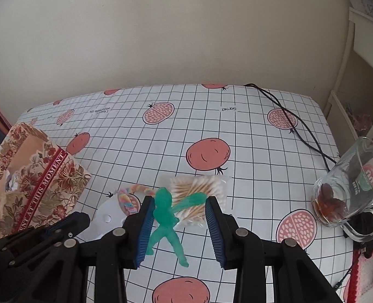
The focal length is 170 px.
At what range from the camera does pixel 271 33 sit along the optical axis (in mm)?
282

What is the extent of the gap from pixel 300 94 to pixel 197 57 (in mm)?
317

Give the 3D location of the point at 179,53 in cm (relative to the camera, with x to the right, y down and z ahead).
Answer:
(-1.5, -25.7, 38.5)

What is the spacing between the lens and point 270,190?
8.61 inches

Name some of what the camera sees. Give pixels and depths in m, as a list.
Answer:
- table (257, 155): 0.255 m

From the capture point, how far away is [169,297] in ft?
0.49

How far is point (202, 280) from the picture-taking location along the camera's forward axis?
16.0 centimetres

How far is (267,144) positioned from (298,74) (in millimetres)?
271

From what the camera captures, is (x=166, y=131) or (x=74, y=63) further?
(x=74, y=63)

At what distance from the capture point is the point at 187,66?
41.3 centimetres

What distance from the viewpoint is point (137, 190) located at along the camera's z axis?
0.24 meters

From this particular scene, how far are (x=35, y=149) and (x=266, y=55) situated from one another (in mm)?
507

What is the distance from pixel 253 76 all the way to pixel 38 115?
0.80 metres

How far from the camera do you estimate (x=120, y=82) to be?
0.48 meters

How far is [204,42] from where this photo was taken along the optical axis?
1.139 feet

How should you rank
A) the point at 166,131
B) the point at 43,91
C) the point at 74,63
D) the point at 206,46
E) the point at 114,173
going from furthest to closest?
the point at 43,91 > the point at 74,63 > the point at 206,46 > the point at 166,131 > the point at 114,173

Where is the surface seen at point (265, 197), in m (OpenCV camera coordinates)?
(0.114, 0.065, 0.214)

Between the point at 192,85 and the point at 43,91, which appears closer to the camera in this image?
the point at 192,85
